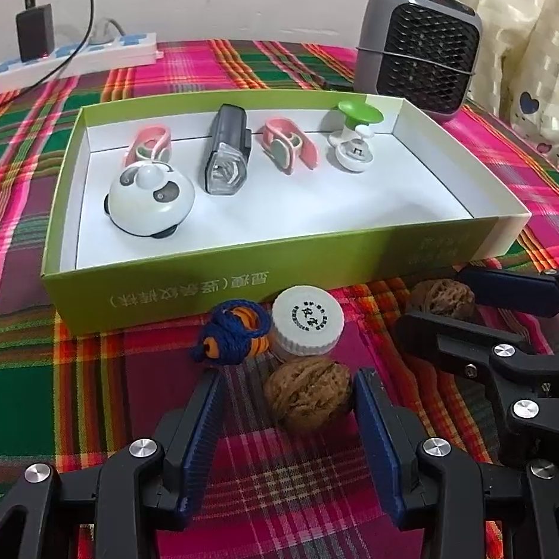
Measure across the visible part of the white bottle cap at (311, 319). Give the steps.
Real size: about 2.7 cm
Edges: (272, 326), (343, 315)
Size in pixels = sqrt((343 - 272)^2 + (326 - 315)^2) = 72 px
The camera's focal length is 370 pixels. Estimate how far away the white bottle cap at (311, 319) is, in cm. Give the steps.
Depth = focal length * real size / size in pixels = 370 * 2.7 / 72 = 13.9 cm
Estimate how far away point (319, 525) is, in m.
0.099
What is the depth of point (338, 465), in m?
0.114
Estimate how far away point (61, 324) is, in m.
0.129
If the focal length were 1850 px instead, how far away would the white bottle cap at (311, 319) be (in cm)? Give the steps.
Depth = focal length * real size / size in pixels = 1850 * 2.7 / 72 = 69.4 cm
